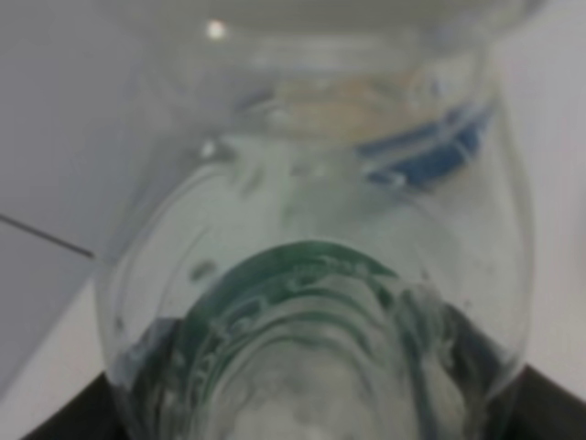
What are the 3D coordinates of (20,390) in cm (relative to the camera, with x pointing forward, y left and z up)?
(35.8, 17.7, -10.7)

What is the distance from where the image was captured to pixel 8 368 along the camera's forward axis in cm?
36.8

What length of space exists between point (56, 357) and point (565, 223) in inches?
11.83

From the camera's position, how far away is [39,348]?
1.193 ft

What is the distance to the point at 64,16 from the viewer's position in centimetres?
36.9

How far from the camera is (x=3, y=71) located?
1.220ft

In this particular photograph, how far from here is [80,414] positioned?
0.268ft

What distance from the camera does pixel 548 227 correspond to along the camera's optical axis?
0.280m

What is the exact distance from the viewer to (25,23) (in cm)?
36.7

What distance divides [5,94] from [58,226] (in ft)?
0.313

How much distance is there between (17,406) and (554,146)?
351mm

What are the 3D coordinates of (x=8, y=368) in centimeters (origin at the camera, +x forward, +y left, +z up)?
(36.8, 19.0, -9.6)

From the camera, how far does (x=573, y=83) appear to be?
0.294m

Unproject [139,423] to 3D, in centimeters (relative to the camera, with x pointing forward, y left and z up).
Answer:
(8.1, 2.3, -2.9)

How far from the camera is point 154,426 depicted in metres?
0.085

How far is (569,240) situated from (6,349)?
0.347 metres

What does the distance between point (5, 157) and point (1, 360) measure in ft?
0.443
